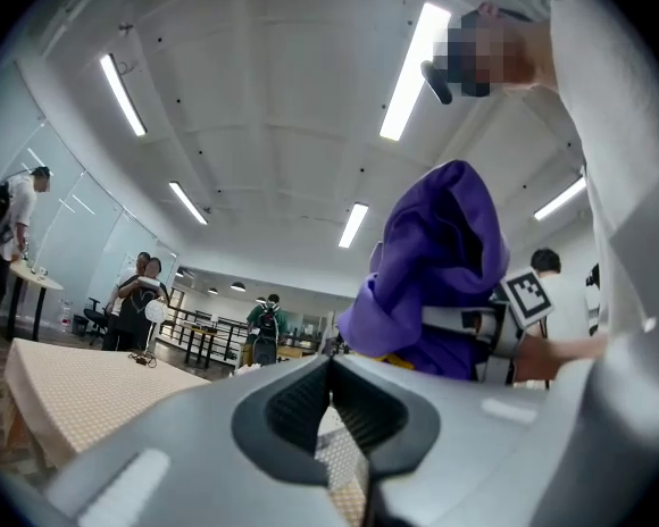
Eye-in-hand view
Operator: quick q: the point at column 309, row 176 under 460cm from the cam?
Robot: yes
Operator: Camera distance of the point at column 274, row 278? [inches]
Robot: 154.2in
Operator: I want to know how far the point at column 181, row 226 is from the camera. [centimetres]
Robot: 348.2cm
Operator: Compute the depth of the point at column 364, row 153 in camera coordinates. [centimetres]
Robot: 230.5cm
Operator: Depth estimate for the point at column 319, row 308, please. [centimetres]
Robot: 501.9cm
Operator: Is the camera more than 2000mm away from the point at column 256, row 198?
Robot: yes
